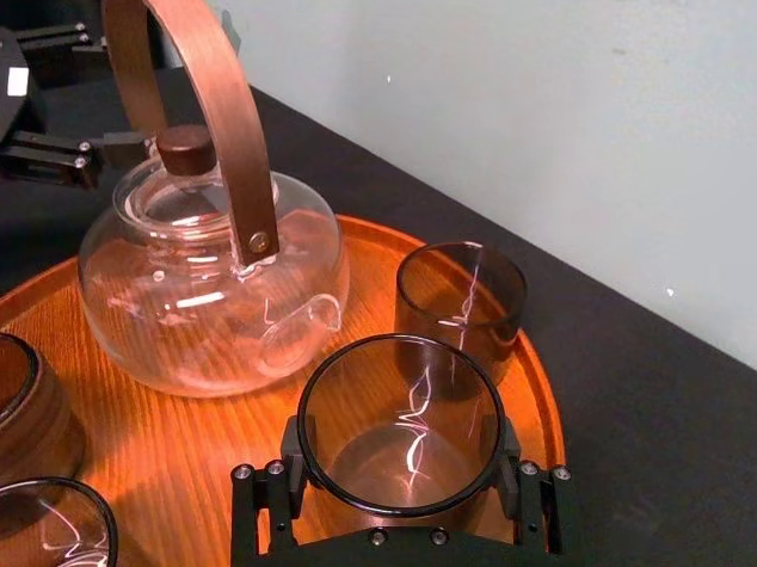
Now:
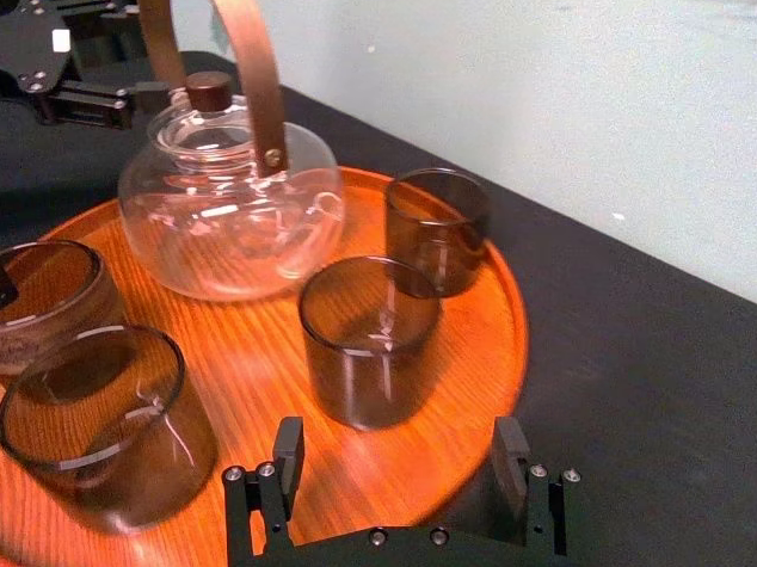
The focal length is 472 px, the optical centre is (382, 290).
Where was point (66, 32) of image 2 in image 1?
[24, 71]
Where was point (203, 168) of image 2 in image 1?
[177, 248]
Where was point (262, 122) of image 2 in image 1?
[244, 203]
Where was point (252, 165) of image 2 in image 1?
[233, 248]
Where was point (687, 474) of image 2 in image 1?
out of view
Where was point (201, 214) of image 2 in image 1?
[173, 304]
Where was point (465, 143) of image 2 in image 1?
[492, 191]
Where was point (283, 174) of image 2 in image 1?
[272, 259]
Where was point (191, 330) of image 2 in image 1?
[159, 430]
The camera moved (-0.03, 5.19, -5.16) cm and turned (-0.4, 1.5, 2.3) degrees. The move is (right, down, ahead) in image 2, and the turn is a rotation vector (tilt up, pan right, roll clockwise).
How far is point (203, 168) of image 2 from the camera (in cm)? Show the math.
Same point in image 1: (177, 248)
Lens distortion: small
With the camera's turn undone = (177, 248) rotated by (0.4, -1.5, -2.3) degrees = (160, 253)
Shift in y = 253 - 168 = 85 px
Pixels from centre = 253 - 290 = -37 px
Depth = (focal length * move down - pixels from centre * move ahead) / shift = (472 * 5.19 - (-37) * (-5.16)) / 85 = (2449.68 - 190.92) / 85 = 2258.76 / 85 = 26.6 cm
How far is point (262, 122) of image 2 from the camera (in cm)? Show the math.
Same point in image 1: (244, 203)
Lens distortion: small
With the camera's turn undone = (244, 203) rotated by (0.4, -1.5, -2.3) degrees = (227, 205)
Shift in y = 205 - 122 = 83 px
Pixels from centre = 205 - 290 = -85 px
Depth = (focal length * move down - pixels from centre * move ahead) / shift = (472 * 5.19 - (-85) * (-5.16)) / 83 = (2449.68 - 438.6) / 83 = 2011.08 / 83 = 24.2 cm
